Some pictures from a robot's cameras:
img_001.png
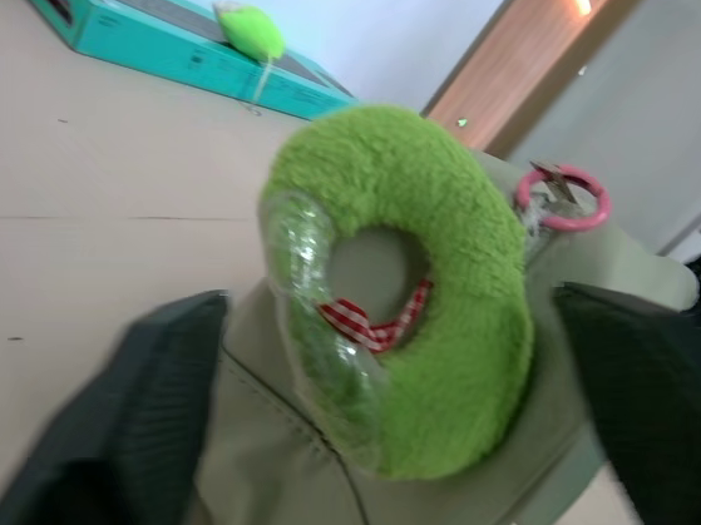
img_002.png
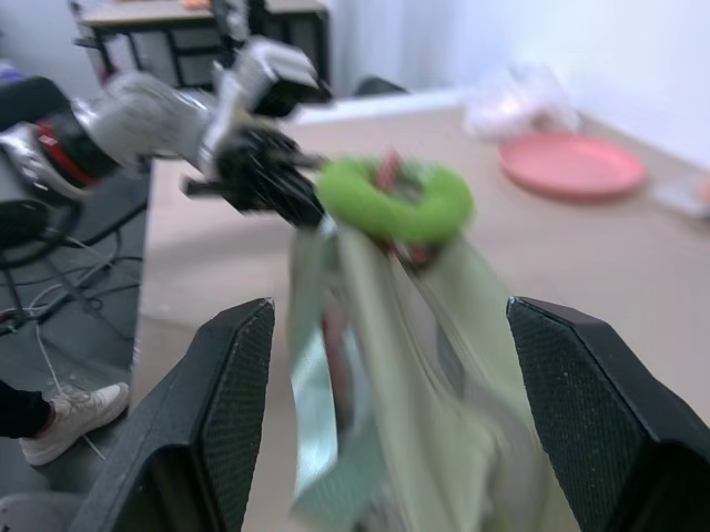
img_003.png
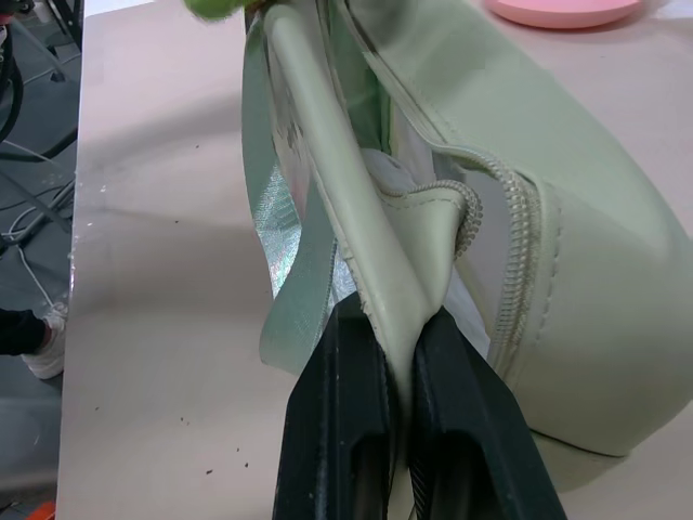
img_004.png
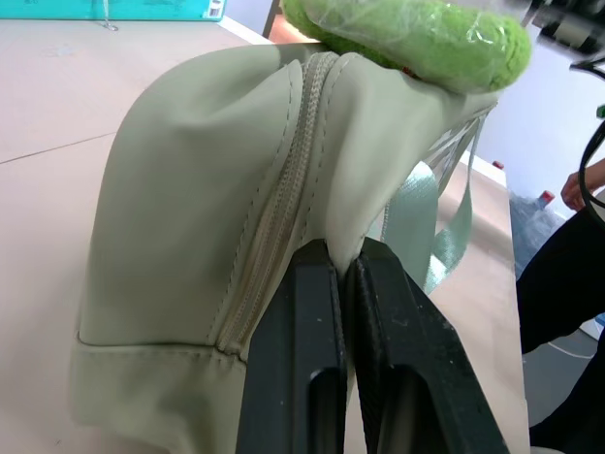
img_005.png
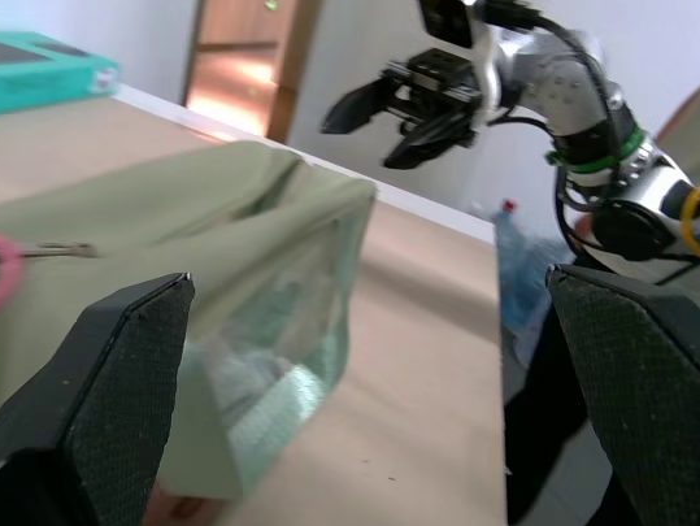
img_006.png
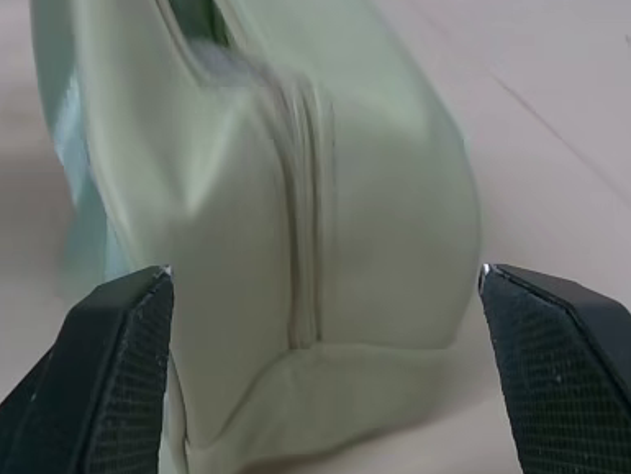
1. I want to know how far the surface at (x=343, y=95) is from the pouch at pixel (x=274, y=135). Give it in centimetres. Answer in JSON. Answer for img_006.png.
{"value_cm": 2}
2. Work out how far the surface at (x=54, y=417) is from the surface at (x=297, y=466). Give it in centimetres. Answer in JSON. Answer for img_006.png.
{"value_cm": 17}
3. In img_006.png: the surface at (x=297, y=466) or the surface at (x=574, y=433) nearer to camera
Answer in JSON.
{"value": "surface at (x=574, y=433)"}
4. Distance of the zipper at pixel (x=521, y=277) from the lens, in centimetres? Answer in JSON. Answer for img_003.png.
{"value_cm": 7}
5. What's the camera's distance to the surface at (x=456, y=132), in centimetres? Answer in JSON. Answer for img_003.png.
{"value_cm": 11}
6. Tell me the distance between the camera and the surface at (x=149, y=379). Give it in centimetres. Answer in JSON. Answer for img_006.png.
{"value_cm": 8}
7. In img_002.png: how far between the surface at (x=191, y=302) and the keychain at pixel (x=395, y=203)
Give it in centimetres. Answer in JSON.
{"value_cm": 28}
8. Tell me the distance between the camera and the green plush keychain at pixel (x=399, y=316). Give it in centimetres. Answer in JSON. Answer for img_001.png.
{"value_cm": 11}
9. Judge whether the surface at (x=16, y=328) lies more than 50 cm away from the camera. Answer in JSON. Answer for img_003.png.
{"value": true}
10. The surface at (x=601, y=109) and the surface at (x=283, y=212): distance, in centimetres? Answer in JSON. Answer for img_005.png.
{"value_cm": 28}
